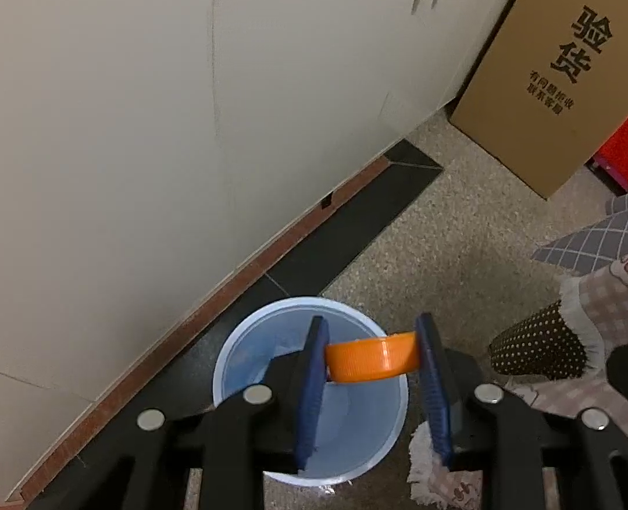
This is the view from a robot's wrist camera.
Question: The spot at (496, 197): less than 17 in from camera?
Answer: no

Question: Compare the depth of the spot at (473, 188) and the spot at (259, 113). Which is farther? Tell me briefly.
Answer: Farther: the spot at (473, 188)

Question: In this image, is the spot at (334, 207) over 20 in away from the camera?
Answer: yes

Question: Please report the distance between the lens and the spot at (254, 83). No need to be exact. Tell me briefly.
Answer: It's roughly 14 in from the lens.

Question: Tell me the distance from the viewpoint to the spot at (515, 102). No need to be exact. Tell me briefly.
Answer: About 34 in.

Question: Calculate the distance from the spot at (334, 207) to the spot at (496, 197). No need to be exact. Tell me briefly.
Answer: roughly 20 in

